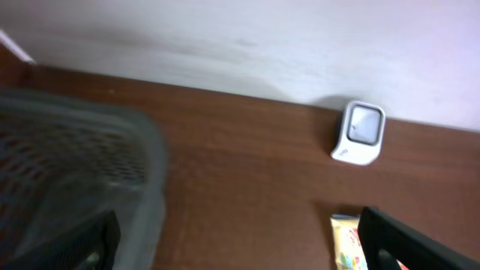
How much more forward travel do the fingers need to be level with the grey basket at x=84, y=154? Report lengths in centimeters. 27 centimeters.
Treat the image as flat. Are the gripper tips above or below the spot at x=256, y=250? Above.
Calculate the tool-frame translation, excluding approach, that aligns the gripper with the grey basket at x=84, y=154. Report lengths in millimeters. Left: 255 millimeters and down: 129 millimeters.
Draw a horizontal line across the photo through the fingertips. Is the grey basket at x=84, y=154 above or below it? Above.
